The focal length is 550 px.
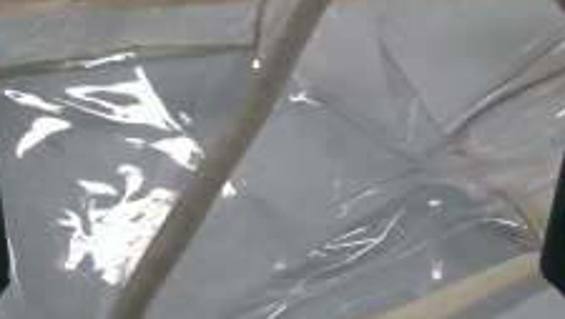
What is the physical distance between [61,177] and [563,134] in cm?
29.4

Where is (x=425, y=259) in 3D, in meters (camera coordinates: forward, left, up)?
(0.228, -0.057, -0.040)

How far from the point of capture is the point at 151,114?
29.0 cm

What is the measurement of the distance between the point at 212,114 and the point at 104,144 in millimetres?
66

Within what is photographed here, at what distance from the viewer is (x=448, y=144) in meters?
0.318

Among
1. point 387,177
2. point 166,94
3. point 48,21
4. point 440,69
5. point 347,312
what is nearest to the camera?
point 347,312

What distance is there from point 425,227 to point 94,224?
0.141 metres

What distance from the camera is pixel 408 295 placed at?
211 millimetres

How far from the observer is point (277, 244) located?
8.74 inches

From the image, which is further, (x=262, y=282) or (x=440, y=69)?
(x=440, y=69)

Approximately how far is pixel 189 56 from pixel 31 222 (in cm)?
17.7

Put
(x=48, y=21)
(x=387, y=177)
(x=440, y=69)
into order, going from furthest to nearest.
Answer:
(x=440, y=69)
(x=48, y=21)
(x=387, y=177)

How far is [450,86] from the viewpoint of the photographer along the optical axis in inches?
15.59

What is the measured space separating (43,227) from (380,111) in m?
0.211

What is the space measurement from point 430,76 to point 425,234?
7.65 inches

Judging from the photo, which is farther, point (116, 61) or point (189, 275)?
point (116, 61)

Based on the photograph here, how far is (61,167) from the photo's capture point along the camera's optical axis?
240 mm

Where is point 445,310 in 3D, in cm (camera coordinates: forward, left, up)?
(19.5, -5.5, -5.2)

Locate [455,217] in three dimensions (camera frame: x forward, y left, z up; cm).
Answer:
(25.4, -7.6, -2.6)

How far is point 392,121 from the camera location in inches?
13.07

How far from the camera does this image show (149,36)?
36.1cm

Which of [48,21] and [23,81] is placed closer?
[23,81]

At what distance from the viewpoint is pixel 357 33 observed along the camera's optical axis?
1.517ft
